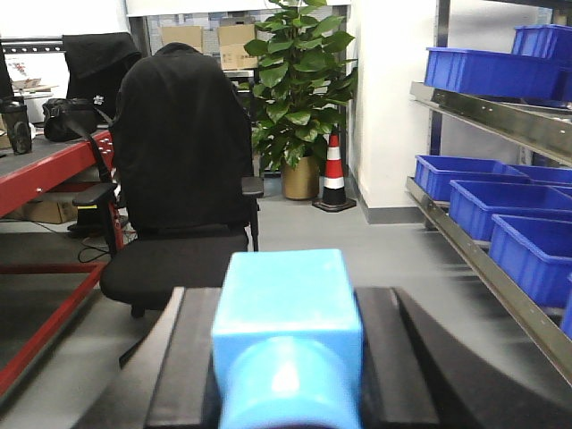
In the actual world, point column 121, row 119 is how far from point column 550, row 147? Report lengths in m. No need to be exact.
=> 1.43 m
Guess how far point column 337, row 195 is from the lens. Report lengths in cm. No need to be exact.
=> 294 cm
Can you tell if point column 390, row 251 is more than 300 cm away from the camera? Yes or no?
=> no
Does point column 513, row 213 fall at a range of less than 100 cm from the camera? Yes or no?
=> no
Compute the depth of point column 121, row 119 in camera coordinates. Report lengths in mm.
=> 1700 mm
